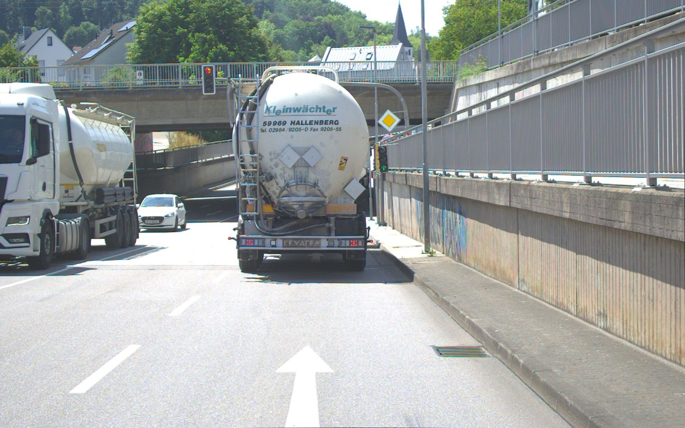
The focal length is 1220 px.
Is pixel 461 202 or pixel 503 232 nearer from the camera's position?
pixel 503 232

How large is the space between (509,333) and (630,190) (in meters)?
1.86

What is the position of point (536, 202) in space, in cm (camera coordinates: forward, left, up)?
(1554, -249, 9)

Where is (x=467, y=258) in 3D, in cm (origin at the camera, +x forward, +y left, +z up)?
(2446, -255, -96)

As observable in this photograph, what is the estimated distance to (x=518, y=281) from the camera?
17.8 m

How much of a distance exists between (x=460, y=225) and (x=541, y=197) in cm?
1054

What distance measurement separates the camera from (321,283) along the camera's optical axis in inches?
834

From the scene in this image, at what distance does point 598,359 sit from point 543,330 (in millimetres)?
2175

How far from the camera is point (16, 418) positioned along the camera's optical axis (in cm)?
833

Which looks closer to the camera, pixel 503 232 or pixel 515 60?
pixel 503 232

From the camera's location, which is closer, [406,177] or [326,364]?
[326,364]

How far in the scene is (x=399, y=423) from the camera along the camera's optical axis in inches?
323

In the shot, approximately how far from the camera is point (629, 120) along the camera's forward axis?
11.3 meters

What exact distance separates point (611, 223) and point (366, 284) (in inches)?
379

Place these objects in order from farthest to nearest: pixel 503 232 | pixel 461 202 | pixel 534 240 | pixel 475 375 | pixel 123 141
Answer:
pixel 123 141 > pixel 461 202 > pixel 503 232 > pixel 534 240 > pixel 475 375

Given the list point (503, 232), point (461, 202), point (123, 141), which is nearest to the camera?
point (503, 232)

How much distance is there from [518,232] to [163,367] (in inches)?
309

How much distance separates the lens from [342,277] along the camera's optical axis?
22531 mm

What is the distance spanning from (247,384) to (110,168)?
72.5 feet

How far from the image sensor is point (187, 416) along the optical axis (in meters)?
8.42

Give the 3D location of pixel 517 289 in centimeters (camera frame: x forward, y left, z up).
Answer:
(1733, -251, -112)

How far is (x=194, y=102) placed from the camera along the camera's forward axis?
6254 cm

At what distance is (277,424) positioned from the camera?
8157mm
